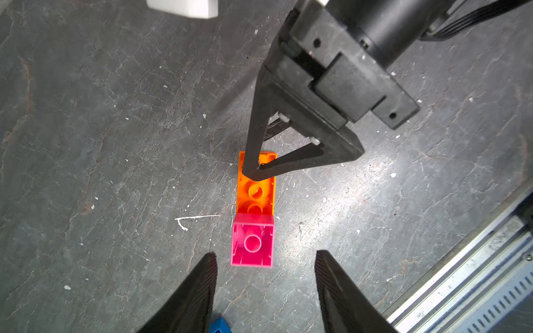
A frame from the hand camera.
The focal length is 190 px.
From the camera's view, the square pink brick seen at (252, 242) is located, with respect to the hand, on the left.
Sliding the long orange brick seen at (255, 190) over to the square pink brick seen at (252, 242) would move it in the image in this vertical direction: down.
